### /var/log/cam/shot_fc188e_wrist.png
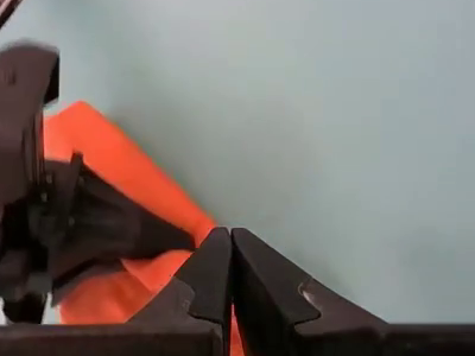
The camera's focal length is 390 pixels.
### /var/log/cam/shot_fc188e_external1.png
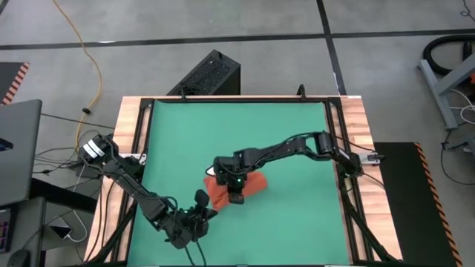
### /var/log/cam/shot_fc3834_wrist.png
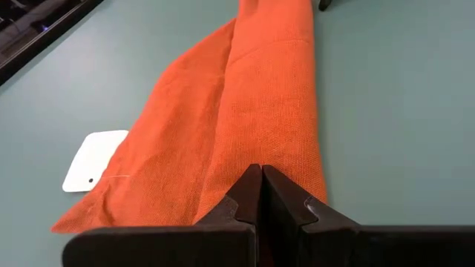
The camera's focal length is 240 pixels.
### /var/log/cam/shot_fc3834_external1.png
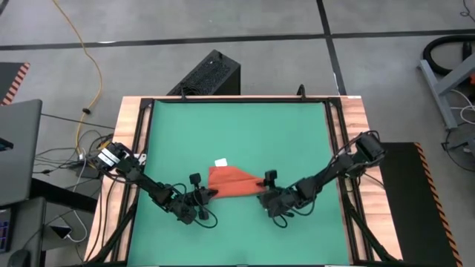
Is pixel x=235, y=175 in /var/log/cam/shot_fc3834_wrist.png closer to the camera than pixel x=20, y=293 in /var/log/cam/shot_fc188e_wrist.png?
Yes
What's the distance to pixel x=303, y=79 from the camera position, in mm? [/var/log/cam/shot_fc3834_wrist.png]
137
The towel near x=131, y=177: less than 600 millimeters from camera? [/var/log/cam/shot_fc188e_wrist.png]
Yes
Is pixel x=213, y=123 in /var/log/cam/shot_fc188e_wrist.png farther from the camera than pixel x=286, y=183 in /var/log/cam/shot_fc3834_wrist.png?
Yes
